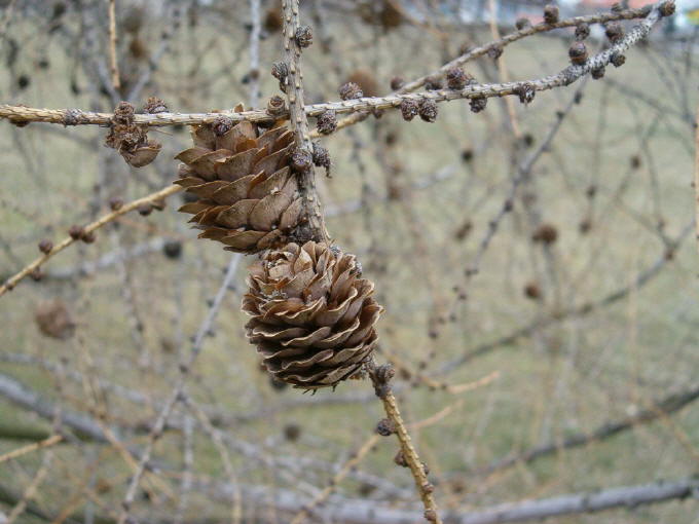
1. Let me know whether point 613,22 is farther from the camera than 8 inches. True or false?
True
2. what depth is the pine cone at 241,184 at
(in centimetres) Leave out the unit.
23.2
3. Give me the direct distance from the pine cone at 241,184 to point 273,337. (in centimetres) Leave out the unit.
3.3
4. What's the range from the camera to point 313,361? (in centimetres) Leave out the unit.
23.2
